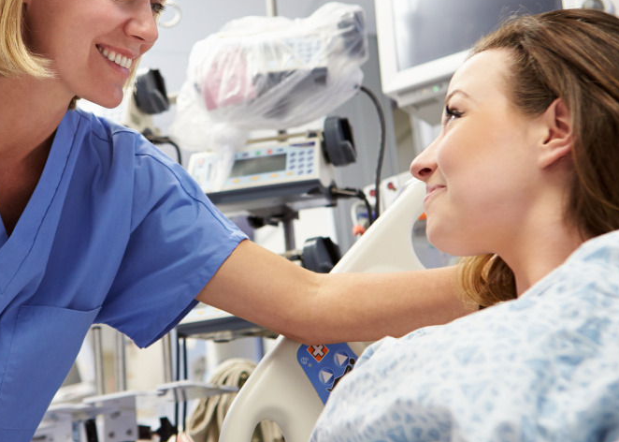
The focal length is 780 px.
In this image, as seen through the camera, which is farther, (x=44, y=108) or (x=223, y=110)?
(x=223, y=110)

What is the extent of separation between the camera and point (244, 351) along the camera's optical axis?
431 cm

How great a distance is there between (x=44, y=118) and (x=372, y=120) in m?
3.49

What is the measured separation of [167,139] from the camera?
2210 millimetres

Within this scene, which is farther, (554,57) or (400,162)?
(400,162)

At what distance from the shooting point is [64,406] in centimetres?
193

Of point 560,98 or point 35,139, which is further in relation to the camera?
point 35,139

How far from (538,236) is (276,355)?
1.52 feet

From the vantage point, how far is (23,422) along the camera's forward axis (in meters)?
1.09

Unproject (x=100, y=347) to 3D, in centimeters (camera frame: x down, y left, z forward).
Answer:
(37, 61, 226)

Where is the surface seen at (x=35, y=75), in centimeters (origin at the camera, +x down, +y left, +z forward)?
(-20, 38, 106)

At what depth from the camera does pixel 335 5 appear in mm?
1974

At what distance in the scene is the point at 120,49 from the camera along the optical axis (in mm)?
1187

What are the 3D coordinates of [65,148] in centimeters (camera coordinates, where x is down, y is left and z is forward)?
(-11, 38, 118)

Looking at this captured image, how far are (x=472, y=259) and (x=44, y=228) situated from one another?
2.00 ft

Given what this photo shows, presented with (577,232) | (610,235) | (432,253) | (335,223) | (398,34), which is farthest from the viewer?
(335,223)

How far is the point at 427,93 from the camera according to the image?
238cm

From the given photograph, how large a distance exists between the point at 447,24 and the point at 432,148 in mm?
1461

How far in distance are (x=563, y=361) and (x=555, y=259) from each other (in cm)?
27

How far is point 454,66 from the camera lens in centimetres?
223

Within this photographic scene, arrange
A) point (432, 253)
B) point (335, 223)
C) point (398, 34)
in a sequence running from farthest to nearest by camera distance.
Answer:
1. point (335, 223)
2. point (398, 34)
3. point (432, 253)

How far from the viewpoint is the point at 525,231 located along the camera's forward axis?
2.91 feet

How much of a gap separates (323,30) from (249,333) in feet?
2.62
